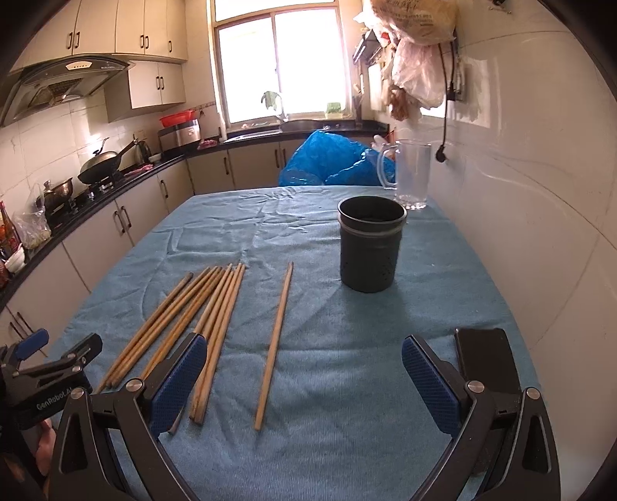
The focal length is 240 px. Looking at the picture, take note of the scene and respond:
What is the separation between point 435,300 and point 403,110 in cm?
101.2

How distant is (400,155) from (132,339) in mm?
580

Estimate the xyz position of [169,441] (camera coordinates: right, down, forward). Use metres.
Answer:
(-0.124, 0.162, 0.147)

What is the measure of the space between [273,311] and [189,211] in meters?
0.453

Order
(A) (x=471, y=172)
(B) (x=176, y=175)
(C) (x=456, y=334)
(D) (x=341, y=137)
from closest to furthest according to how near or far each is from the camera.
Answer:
(C) (x=456, y=334), (A) (x=471, y=172), (D) (x=341, y=137), (B) (x=176, y=175)

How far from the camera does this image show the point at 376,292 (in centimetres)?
29.0

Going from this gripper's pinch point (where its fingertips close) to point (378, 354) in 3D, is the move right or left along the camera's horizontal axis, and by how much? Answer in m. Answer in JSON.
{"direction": "right", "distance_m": 0.074}

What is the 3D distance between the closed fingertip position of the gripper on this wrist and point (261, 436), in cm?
11.8

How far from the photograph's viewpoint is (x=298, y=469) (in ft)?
0.445

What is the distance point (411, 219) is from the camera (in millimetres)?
443

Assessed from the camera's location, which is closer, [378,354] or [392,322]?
[378,354]

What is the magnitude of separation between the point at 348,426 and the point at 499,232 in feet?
1.608

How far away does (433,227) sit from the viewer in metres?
0.412

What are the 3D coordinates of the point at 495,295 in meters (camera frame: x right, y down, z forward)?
(0.274, 0.041, 0.255)

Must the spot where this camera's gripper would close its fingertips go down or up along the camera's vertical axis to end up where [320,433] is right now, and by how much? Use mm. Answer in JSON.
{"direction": "down", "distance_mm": 102}

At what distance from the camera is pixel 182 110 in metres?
1.675

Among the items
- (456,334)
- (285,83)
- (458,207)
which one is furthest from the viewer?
(285,83)

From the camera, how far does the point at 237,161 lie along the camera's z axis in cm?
148.3

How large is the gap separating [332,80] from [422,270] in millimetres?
2026

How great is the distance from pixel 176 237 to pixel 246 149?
4.001 feet

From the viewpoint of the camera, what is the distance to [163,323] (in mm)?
264

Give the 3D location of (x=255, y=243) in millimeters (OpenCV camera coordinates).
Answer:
(-86, -42, 410)

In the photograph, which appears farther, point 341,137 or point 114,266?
point 341,137

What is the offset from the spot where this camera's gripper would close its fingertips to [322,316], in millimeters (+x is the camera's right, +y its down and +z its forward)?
(20, 20, 139)

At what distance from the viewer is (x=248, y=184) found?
1588mm

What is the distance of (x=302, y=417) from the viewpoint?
0.573 ft

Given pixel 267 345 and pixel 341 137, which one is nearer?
pixel 267 345
